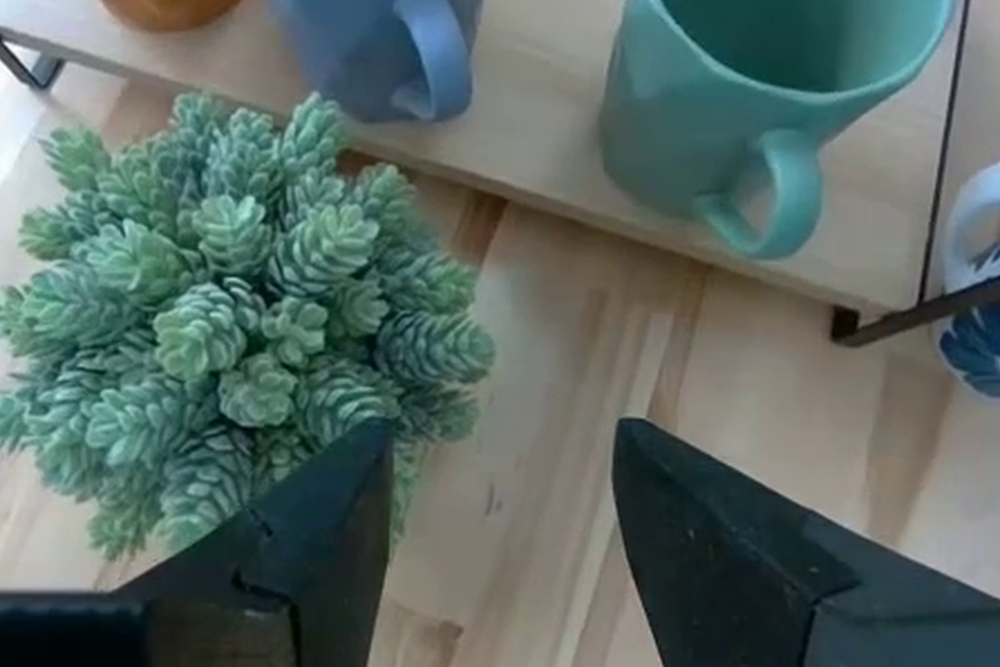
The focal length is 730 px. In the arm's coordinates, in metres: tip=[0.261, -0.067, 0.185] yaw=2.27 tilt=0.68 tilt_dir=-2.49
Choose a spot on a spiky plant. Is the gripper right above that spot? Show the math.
Spiky plant: pixel (231, 309)
Going straight down, the gripper lands at: (459, 530)
Error right in the image ≈ -0.060 m
Error up in the image ≈ 0.044 m
Image right, in the arm's axes = (cos(yaw), sin(yaw)) = (cos(2.27), sin(2.27)) = (-0.644, 0.765)
Image up, in the arm's axes = (-sin(yaw), cos(yaw)) = (-0.765, -0.644)
Move = error right × image right + error up × image up = -0.060 × (-0.644, 0.765) + 0.044 × (-0.765, -0.644) = (0.005, -0.074) m
Goal = tip + move = (0.261, -0.067) + (0.005, -0.074) = (0.266, -0.141) m
Length of the move = √(0.005² + (-0.074)²) = 0.074 m
Lined up (within 0.02 m)? 0.074 ≥ 0.02, so no
